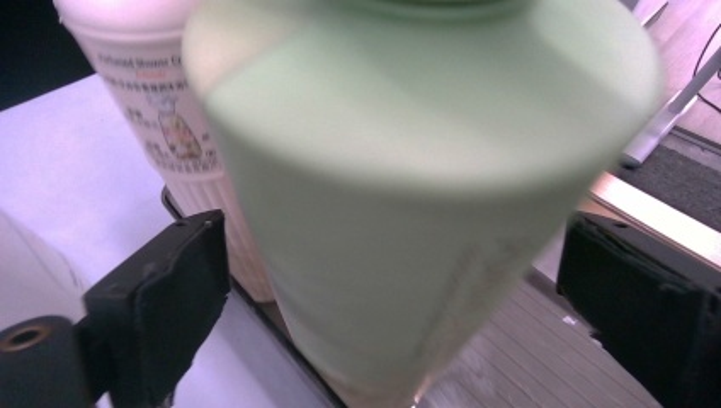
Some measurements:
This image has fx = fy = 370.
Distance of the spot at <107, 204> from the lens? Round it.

Looks like 0.27 metres.

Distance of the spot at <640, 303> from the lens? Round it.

Looks like 0.07 metres.

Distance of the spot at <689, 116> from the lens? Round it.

Looks like 1.29 metres.

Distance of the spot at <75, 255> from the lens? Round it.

Looks like 0.24 metres.

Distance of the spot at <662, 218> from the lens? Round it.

Looks like 0.27 metres.

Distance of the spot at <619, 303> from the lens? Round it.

Looks like 0.07 metres.

